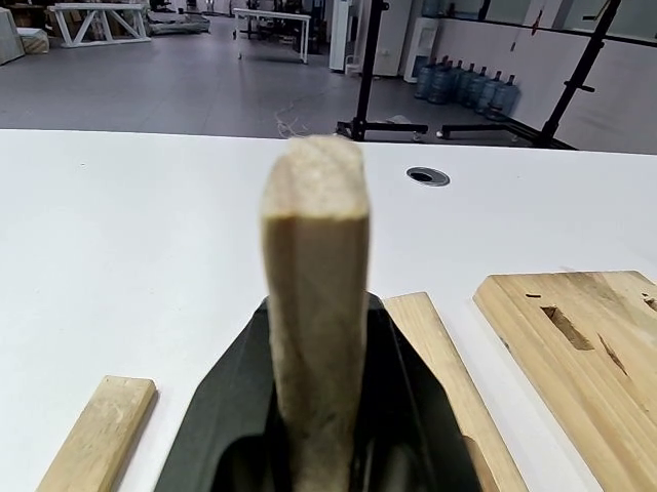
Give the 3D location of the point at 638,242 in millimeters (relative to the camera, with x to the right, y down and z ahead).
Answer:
(344, -29, 344)

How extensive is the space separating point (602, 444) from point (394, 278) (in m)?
0.15

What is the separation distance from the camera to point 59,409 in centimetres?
15.7

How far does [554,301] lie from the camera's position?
211mm

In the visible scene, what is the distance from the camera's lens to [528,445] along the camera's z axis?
165 mm

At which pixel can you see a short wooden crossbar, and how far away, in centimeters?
(316, 309), 5.1 centimeters

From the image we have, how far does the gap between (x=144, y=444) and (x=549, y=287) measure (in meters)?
0.27

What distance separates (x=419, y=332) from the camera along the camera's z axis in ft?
0.62

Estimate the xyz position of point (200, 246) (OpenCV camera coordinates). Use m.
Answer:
(-0.109, -0.019, 0.267)

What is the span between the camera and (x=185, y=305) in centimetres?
21.6

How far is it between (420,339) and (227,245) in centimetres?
17.9

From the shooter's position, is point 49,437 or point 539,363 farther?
point 539,363

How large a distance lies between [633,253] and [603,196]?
153 millimetres

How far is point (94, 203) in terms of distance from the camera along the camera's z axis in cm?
30.2

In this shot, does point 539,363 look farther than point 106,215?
No

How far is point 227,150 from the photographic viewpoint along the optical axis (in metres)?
0.43

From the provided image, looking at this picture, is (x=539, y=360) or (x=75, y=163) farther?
(x=75, y=163)

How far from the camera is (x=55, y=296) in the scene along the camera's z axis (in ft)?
0.69
